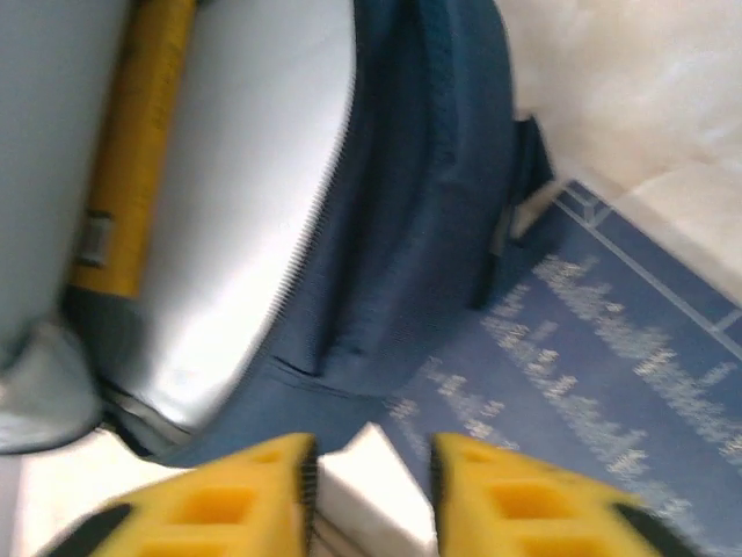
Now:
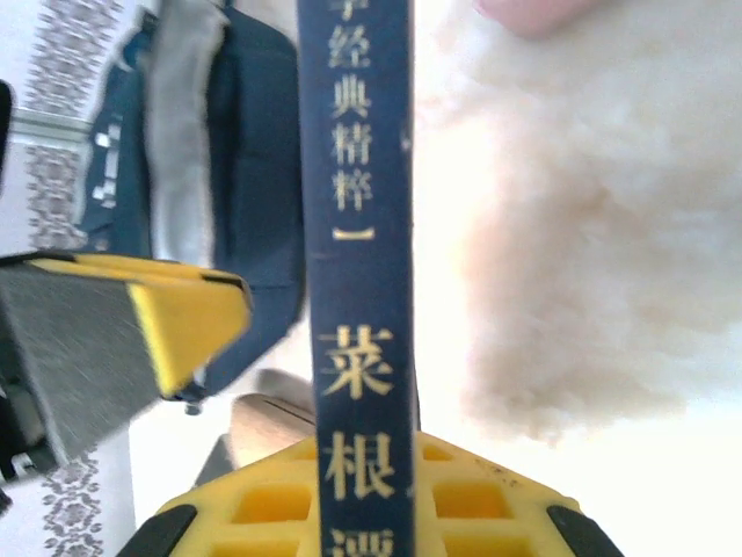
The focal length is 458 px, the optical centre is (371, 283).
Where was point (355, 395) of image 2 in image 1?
moved
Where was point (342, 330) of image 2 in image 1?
moved
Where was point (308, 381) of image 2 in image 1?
[367, 502]
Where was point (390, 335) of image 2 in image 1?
moved
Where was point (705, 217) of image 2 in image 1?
out of view
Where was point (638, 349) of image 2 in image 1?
out of view
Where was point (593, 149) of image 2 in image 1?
out of view
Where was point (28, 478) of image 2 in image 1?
out of view
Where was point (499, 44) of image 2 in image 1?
out of view
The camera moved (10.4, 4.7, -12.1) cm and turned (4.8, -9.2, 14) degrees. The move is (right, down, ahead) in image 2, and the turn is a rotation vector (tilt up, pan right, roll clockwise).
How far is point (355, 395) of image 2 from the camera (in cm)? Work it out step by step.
Match in image 1: it moved, so can't triangulate
Depth ≈ 5.4 cm
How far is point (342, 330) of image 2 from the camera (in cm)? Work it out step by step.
Match in image 1: it moved, so can't triangulate
Depth ≈ 5.4 cm
